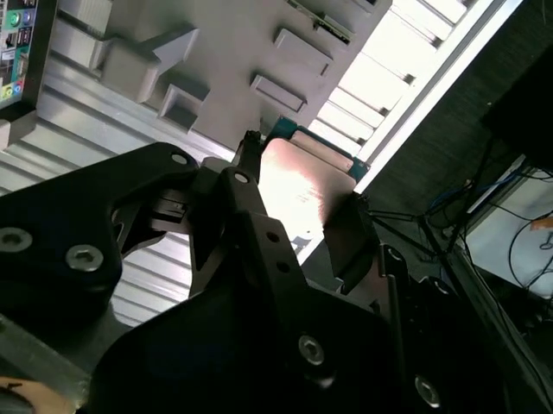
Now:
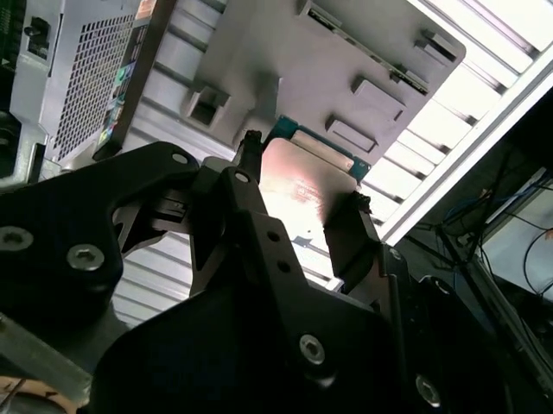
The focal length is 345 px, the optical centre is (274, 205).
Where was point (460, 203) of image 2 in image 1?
[444, 194]
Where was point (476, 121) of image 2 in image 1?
[413, 78]
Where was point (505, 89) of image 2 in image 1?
[441, 42]
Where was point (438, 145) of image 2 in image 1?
[378, 108]
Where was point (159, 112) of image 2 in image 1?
[75, 70]
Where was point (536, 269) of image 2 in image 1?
[521, 261]
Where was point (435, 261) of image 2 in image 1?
[420, 255]
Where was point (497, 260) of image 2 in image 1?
[481, 253]
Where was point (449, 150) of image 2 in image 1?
[388, 112]
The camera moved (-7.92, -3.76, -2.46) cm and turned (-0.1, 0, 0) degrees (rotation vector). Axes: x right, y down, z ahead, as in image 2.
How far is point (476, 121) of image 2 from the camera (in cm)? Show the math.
Same point in image 1: (413, 78)
Lens distortion: small
Without the rotation = (413, 78) rotated by (0.1, 0, 0) degrees = (413, 77)
Shift in x = 413 − 476 = -63 px
Pixels from centre = 413 − 274 = 139 px
Depth = (focal length × move right − pixels from centre × move ahead) ÷ shift = (345 × (-7.92) − 139 × (-2.46)) ÷ (-63) = (-2732.4 − (-341.94)) ÷ (-63) = -2390.46 ÷ (-63) = 37.9 cm
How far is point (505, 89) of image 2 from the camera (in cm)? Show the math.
Same point in image 1: (441, 42)
Lens distortion: small
Without the rotation = (441, 42) rotated by (0.1, 0, 0) degrees = (441, 41)
Shift in x = 441 − 505 = -64 px
Pixels from centre = 441 − 274 = 167 px
Depth = (focal length × move right − pixels from centre × move ahead) ÷ shift = (345 × (-7.92) − 167 × (-2.46)) ÷ (-64) = (-2732.4 − (-410.82)) ÷ (-64) = -2321.58 ÷ (-64) = 36.3 cm
